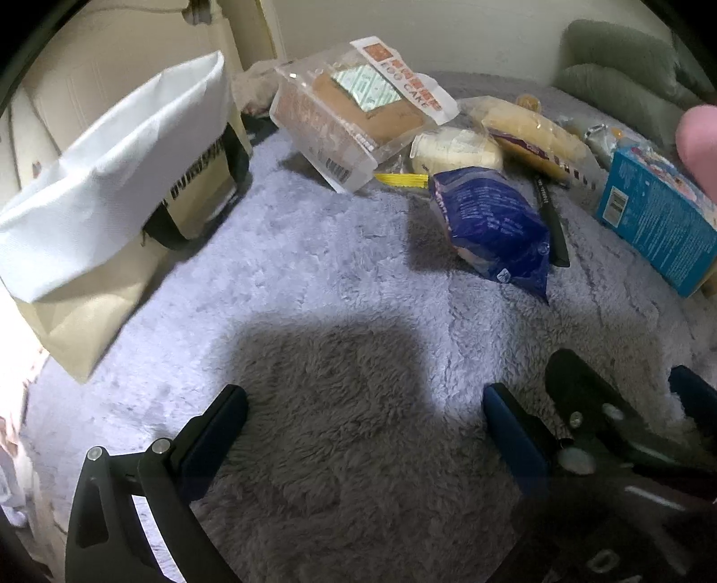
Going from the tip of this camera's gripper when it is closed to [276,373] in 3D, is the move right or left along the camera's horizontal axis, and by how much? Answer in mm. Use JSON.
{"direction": "left", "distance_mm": 39}

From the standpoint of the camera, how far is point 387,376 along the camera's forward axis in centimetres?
10.8

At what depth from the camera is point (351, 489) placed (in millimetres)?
83

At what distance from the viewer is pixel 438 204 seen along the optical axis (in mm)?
122

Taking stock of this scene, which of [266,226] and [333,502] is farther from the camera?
[266,226]

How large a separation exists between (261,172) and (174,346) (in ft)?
0.703

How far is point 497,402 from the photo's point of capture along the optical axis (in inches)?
3.31

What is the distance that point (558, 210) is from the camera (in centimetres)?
15.4

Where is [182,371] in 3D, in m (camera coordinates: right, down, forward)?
(-0.101, 0.036, 0.125)

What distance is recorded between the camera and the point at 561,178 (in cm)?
16.6

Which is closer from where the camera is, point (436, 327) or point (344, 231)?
point (436, 327)

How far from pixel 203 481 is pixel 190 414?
58 millimetres

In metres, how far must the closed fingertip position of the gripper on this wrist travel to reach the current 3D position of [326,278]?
0.056

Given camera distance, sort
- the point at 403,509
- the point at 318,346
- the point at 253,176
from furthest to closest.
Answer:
the point at 253,176
the point at 318,346
the point at 403,509

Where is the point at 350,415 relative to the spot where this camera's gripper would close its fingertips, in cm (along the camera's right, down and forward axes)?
(-0.5, 0.7, -3.0)

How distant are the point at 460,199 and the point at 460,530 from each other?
134 millimetres

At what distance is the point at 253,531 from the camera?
0.245 feet

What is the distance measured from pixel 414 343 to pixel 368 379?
2.5 centimetres

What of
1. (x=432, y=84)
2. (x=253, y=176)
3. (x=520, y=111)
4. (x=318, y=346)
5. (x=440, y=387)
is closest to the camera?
(x=440, y=387)

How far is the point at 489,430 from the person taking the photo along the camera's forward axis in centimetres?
8.8

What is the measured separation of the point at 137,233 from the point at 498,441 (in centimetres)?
23.3

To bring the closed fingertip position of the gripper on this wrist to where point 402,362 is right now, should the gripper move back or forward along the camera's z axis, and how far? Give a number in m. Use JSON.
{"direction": "back", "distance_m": 0.020}

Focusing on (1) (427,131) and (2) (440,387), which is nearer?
(2) (440,387)

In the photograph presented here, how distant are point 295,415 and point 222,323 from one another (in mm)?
72

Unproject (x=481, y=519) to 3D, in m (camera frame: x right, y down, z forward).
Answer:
(0.040, 0.073, 0.068)

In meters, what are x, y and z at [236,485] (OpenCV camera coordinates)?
(-0.053, 0.073, 0.087)

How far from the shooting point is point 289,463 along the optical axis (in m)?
0.091
